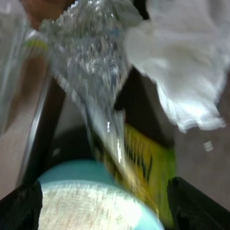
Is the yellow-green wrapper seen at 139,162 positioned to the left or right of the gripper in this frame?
right
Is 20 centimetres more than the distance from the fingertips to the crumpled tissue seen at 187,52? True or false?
true
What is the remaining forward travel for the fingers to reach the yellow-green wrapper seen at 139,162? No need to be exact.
3 centimetres
